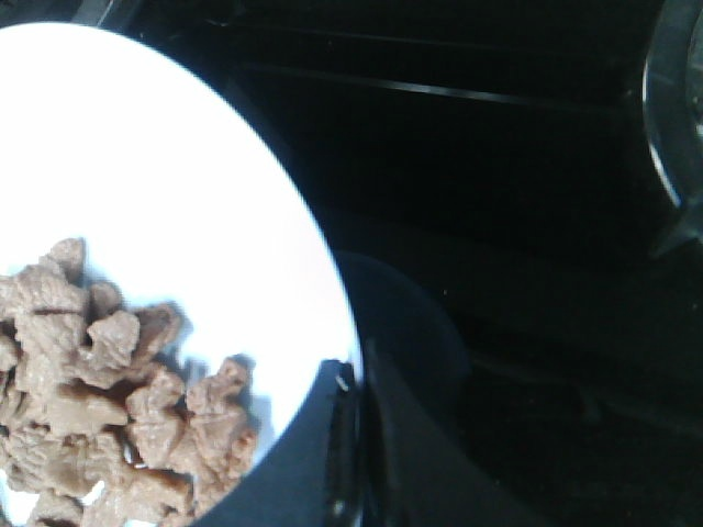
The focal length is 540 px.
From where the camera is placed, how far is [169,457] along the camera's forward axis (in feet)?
0.47

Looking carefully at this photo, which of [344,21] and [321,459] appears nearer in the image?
[321,459]

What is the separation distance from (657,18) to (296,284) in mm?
160

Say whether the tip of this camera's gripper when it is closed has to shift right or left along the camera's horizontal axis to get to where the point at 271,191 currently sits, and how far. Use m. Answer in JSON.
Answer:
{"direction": "left", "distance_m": 0.020}

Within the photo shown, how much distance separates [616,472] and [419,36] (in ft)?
0.59

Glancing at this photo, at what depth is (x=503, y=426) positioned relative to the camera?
18.3 centimetres

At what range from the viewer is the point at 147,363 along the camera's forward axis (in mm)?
149

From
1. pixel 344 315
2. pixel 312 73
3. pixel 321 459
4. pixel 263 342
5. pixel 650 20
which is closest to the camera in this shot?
pixel 321 459

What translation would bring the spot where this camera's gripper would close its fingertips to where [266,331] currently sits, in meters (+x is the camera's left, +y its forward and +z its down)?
(0.024, 0.020, -0.012)

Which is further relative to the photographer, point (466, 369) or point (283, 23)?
point (283, 23)

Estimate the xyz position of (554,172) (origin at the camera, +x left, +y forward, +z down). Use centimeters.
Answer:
(-7.5, 19.9, -2.9)

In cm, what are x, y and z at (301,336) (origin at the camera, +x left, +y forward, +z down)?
(1.1, 12.9, 2.0)

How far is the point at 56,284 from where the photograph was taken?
0.15 meters

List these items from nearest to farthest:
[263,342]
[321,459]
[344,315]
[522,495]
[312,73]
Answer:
[321,459], [344,315], [263,342], [522,495], [312,73]

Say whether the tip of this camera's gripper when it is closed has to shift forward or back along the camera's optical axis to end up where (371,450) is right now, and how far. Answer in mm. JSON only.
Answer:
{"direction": "back", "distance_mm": 24}

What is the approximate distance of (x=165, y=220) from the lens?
0.14m

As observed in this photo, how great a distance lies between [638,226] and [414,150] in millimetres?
85

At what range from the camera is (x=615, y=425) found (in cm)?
17.3

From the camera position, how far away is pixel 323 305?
121mm

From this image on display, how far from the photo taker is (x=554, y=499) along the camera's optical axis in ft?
0.57

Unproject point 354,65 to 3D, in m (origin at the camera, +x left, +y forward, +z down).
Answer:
(-0.003, 0.238, -0.081)

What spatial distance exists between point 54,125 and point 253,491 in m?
0.12

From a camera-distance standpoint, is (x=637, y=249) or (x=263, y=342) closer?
(x=263, y=342)

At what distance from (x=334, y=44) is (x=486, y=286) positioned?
129 millimetres

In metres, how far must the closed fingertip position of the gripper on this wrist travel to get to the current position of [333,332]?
0.02

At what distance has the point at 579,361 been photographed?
181 millimetres

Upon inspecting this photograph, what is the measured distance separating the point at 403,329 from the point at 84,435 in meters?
0.11
